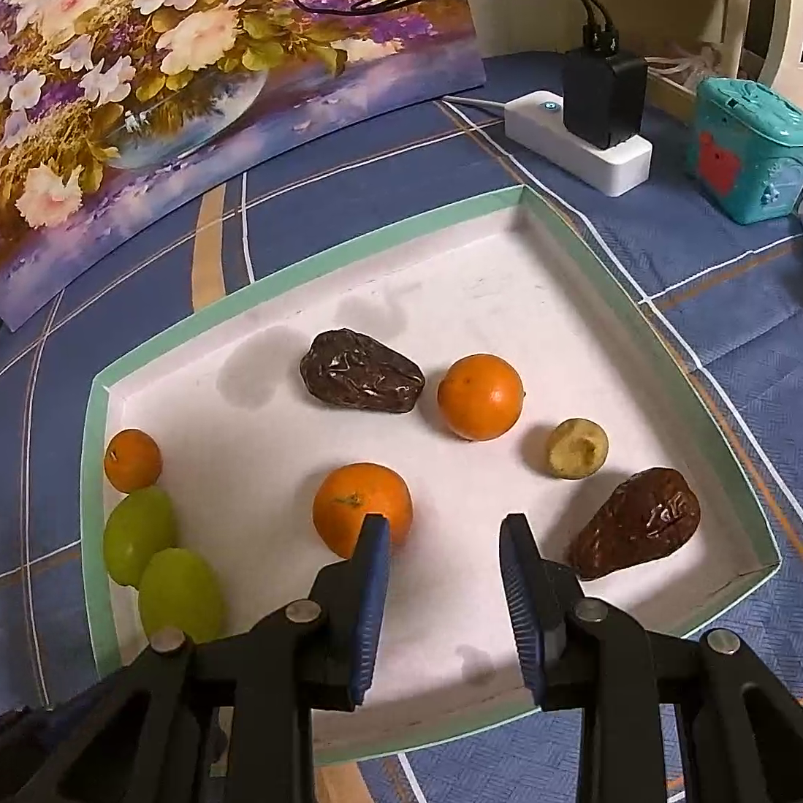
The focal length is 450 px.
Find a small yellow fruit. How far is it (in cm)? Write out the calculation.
Location: (578, 448)
Endpoints: (546, 449), (609, 449)
Size in pixels = 609 - 546 = 63 px
True size ≈ 2.5 cm
Depth = focal length × true size / size in pixels = 450 × 2.5 / 63 = 17.9 cm
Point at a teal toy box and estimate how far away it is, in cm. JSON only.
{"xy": [753, 148], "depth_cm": 18.9}
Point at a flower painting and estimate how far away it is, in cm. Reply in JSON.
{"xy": [150, 79], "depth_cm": 24.6}
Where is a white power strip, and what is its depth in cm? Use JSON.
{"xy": [578, 145], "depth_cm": 25.5}
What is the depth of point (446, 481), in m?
0.191
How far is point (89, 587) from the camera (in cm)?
16.3
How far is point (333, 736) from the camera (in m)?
0.149
